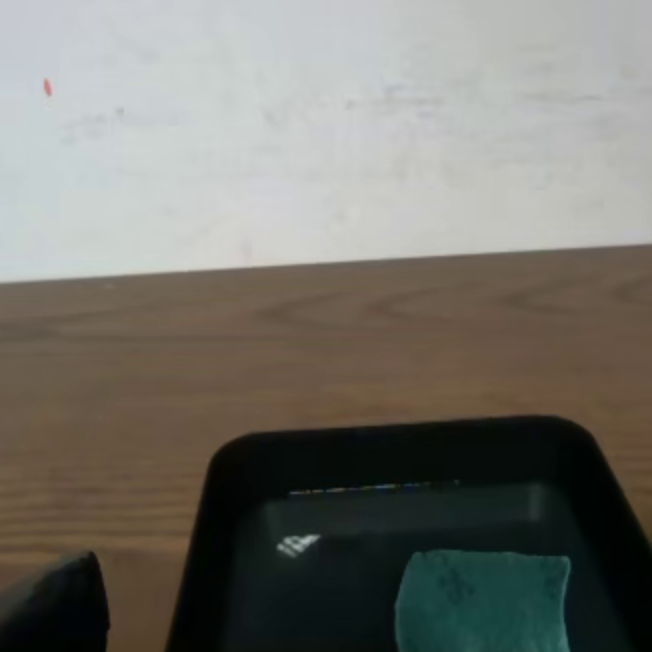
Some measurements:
> What planar move lines the claw up with the green sponge, no forward motion?
right 3.8 centimetres, then down 12.9 centimetres
> the depth at the green sponge?
around 23.8 centimetres
